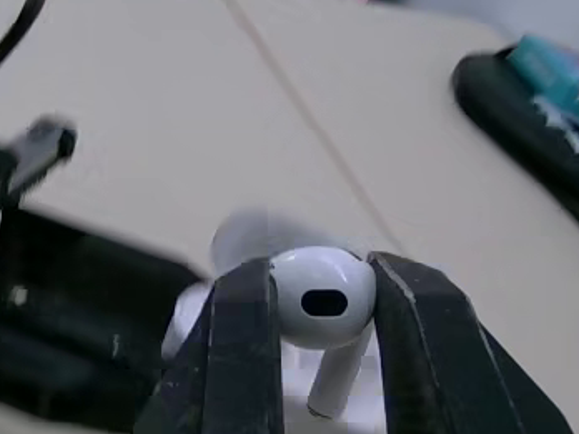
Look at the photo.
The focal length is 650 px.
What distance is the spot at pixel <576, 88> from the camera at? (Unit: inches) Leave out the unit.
23.7
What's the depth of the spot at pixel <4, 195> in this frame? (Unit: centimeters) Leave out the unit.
16.6
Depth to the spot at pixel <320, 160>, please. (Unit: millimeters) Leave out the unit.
469
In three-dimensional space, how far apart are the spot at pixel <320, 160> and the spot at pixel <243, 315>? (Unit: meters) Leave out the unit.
0.394
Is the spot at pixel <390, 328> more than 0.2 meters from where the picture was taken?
No
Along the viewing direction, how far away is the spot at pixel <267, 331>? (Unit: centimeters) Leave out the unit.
7.5
